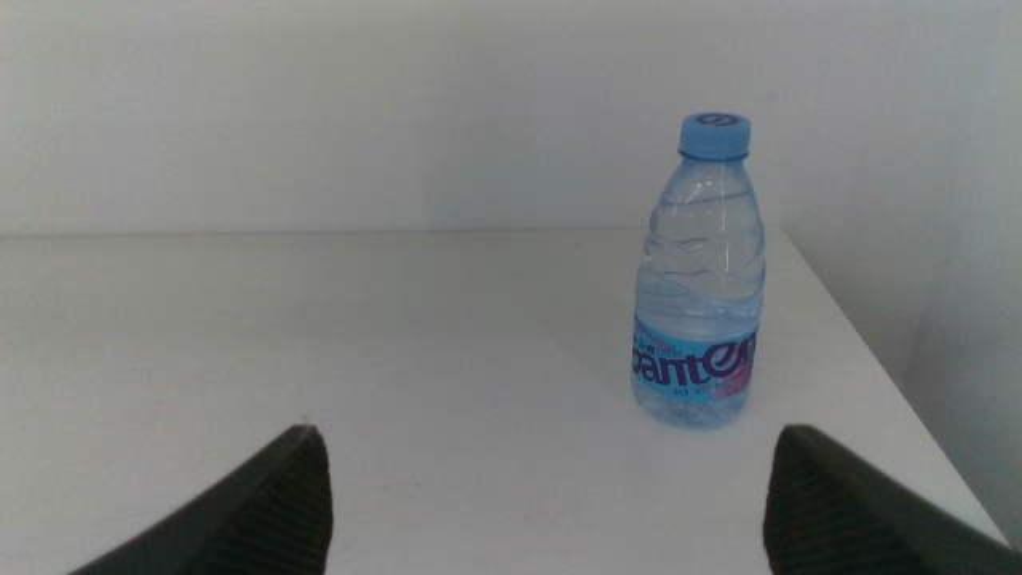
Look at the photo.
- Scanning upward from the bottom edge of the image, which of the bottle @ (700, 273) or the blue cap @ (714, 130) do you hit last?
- the blue cap
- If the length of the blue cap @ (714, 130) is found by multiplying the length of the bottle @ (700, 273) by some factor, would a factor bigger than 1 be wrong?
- yes
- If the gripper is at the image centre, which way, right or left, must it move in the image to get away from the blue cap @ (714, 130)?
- left
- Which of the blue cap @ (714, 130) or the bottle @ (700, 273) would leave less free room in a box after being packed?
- the bottle
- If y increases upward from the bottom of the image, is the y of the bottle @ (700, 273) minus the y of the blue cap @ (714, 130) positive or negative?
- negative
